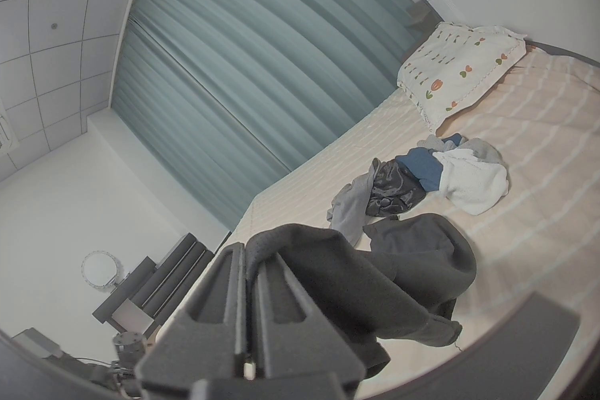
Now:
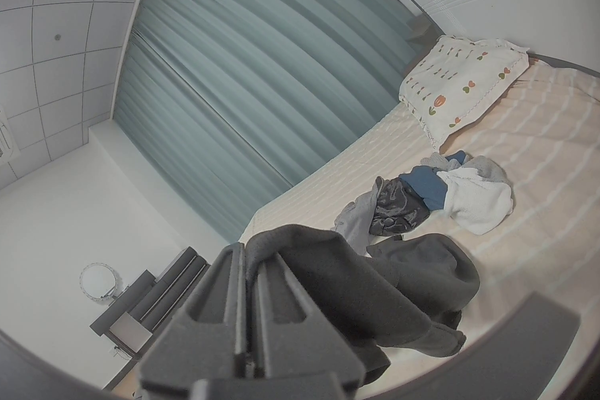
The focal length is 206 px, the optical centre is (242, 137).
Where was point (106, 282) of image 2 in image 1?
[107, 270]
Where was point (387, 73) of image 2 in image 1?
[386, 59]
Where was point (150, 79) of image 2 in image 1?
[148, 66]
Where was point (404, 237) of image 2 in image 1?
[400, 217]
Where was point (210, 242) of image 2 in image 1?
[209, 228]
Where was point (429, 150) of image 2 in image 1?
[425, 133]
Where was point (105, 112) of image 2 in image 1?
[103, 100]
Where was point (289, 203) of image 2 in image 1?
[287, 187]
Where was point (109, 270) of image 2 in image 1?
[110, 257]
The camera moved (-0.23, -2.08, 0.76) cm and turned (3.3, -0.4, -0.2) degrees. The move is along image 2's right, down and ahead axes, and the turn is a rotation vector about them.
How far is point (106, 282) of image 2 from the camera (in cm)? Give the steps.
Match in image 1: (107, 270)
Lens distortion: too large to triangulate
Depth by eye ≈ 202.9 cm
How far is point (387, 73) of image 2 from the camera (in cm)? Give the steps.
Match in image 1: (386, 59)
Lens distortion: too large to triangulate
Depth by eye ≈ 123.5 cm
